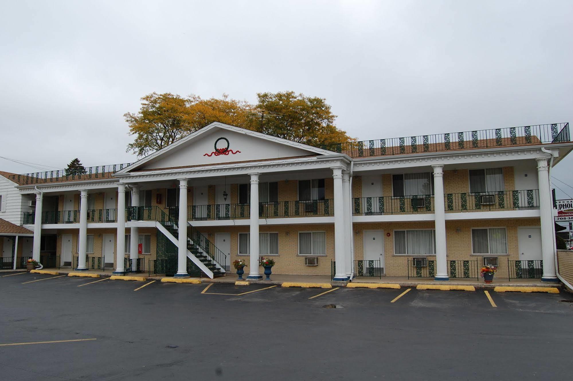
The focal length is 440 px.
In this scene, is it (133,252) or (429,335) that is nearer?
(429,335)

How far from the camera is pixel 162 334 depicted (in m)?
10.3

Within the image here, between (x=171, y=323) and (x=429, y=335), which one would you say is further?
(x=171, y=323)

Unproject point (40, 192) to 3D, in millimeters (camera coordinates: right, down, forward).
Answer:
(-16737, 107, 29844)

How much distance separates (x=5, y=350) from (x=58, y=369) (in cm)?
230

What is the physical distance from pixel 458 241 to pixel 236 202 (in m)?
12.1

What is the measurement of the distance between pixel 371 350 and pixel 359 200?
46.3 feet

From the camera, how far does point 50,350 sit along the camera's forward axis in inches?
352

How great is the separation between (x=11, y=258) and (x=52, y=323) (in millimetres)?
23027

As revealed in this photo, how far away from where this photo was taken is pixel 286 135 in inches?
1522

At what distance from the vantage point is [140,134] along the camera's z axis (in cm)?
3916

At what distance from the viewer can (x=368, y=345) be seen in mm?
8906

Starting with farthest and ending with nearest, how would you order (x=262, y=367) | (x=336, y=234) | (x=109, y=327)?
1. (x=336, y=234)
2. (x=109, y=327)
3. (x=262, y=367)

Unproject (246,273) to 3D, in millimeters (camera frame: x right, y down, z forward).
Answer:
(-2186, 4489, 23750)

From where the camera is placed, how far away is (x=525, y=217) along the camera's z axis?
19.2m

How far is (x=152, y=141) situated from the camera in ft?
129

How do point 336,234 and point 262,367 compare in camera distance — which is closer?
point 262,367

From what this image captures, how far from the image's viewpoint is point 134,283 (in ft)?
72.0

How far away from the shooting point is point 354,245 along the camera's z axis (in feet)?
73.6

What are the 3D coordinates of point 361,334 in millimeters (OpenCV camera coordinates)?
(1687, 3254, 9898)

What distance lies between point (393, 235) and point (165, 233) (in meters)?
12.2

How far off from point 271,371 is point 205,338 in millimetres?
3038

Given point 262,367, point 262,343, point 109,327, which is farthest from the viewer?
point 109,327
